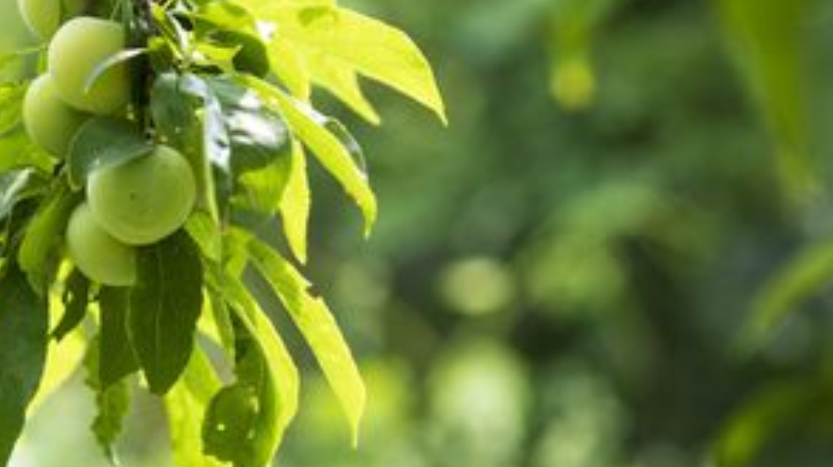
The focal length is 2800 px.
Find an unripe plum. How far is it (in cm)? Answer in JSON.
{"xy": [143, 196], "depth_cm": 79.8}
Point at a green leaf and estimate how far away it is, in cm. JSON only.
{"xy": [1, 372], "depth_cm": 84.5}
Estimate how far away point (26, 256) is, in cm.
84.6
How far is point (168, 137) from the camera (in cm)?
80.9
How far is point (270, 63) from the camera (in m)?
0.88
